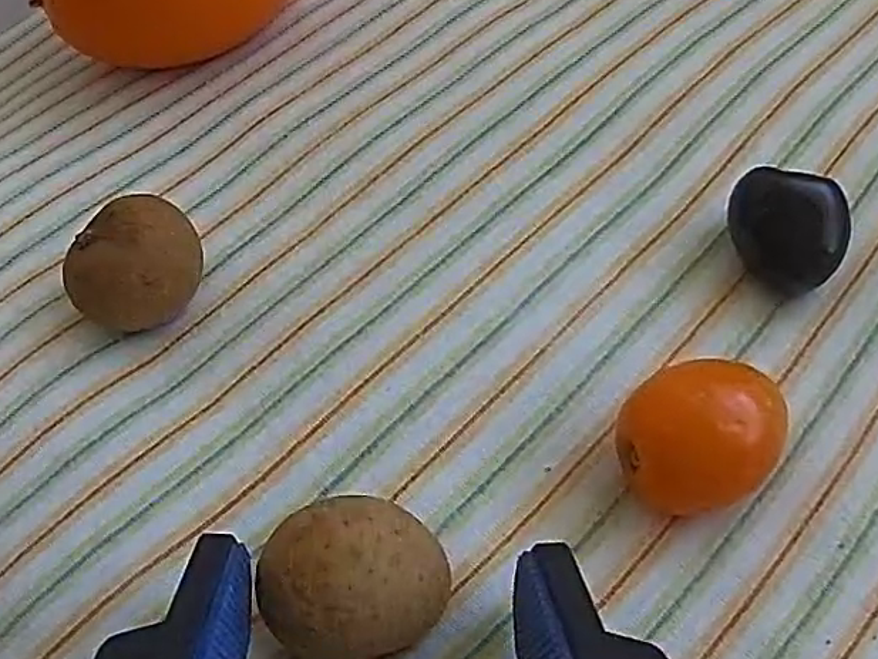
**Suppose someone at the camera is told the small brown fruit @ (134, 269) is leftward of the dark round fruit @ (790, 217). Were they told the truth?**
yes

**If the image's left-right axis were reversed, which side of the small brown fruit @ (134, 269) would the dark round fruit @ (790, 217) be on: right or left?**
left

